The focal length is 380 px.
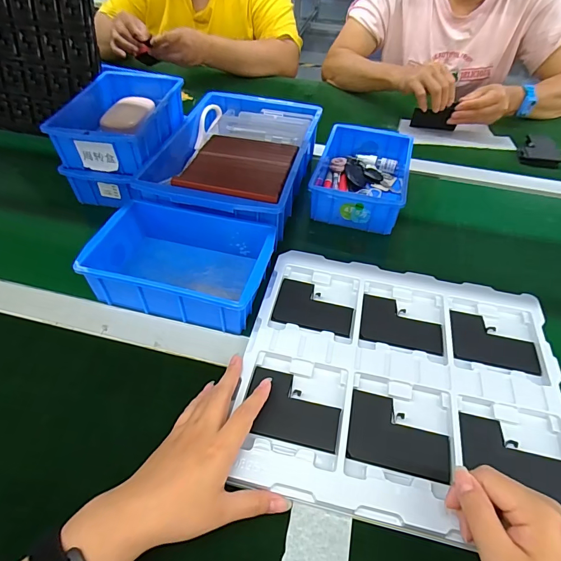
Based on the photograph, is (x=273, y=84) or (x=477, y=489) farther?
(x=273, y=84)

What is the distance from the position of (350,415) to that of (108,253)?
0.339 m

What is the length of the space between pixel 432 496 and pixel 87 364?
14.20 inches

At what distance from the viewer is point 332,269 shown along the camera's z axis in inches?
19.31

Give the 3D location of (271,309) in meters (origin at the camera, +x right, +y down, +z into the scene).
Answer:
(-0.010, 0.034, 0.440)

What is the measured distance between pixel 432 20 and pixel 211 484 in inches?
42.95

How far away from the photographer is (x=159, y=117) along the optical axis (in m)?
0.573

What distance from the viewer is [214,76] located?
93.4 cm

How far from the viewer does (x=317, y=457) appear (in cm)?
33.7

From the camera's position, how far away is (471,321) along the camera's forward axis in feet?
1.463

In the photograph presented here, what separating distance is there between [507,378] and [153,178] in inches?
20.11

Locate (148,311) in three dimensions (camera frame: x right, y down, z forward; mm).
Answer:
(-155, 36, 448)

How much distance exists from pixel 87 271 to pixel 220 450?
24.8 centimetres

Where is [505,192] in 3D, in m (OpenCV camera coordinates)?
(0.401, -0.157, 0.679)

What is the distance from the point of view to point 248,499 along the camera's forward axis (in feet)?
1.007

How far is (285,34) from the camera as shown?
96.7 cm

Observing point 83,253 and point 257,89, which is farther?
point 257,89

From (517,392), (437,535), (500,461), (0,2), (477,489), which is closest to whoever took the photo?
(477,489)

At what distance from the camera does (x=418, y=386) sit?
384mm

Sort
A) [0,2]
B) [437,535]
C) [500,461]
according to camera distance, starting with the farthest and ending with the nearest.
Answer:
[0,2] > [500,461] > [437,535]

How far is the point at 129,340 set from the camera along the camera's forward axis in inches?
16.92

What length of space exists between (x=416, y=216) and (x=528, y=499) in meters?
0.432
